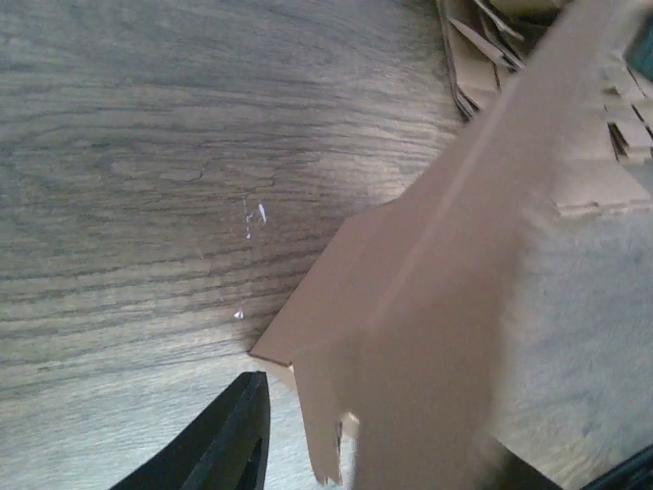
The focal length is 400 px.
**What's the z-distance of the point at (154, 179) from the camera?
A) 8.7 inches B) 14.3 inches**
A) 8.7 inches

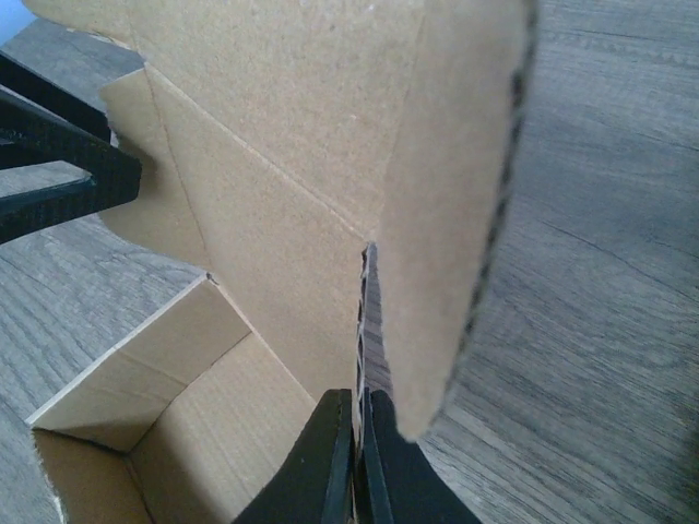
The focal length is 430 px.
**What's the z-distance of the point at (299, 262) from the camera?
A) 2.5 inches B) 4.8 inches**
B) 4.8 inches

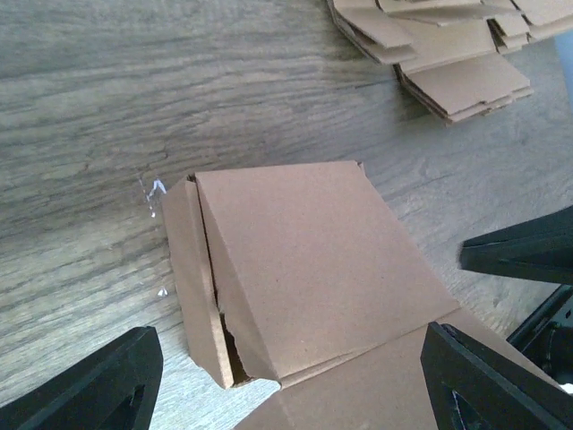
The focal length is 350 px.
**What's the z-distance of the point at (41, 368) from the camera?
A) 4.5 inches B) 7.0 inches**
B) 7.0 inches

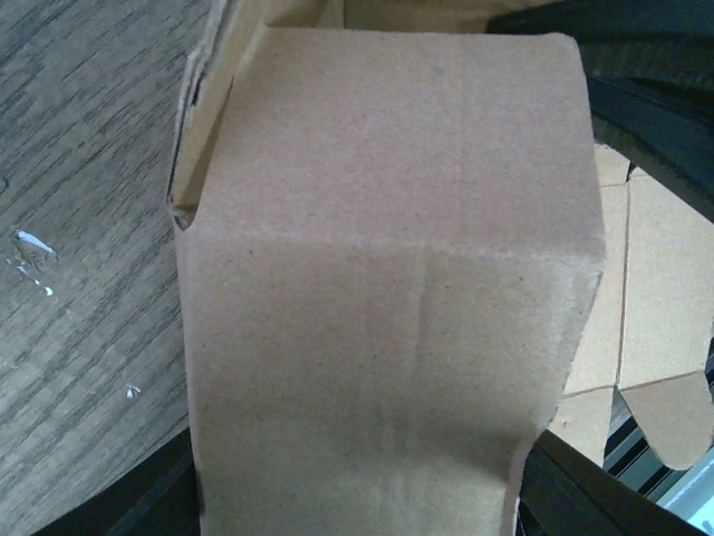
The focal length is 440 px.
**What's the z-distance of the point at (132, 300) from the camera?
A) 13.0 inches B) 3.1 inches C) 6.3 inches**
C) 6.3 inches

